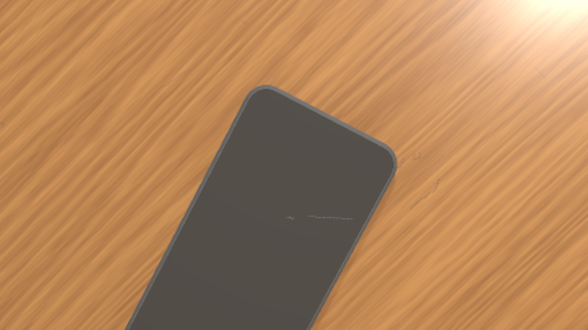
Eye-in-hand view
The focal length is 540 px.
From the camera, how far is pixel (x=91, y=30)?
24.5 centimetres
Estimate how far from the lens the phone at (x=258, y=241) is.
24.9 centimetres
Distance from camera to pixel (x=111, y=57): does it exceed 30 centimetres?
no
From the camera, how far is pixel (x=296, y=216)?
24.8 centimetres
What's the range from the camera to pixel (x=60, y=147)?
25.1 centimetres
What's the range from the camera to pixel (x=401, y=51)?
25.0 centimetres
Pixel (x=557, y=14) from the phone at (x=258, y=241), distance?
17.1 centimetres
